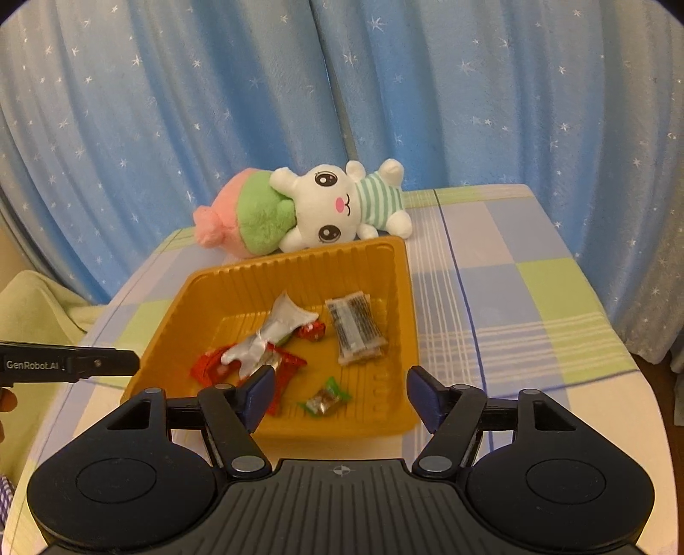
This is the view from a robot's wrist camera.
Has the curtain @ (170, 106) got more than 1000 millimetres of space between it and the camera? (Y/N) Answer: N
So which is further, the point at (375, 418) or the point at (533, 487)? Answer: point at (375, 418)
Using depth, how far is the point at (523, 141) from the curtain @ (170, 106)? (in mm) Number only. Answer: 745
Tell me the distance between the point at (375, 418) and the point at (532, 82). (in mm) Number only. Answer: 658
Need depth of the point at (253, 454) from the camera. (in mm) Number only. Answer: 61
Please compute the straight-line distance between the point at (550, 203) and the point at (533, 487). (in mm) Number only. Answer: 770
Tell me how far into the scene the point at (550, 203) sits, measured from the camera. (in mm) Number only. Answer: 610
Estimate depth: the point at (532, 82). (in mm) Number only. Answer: 440
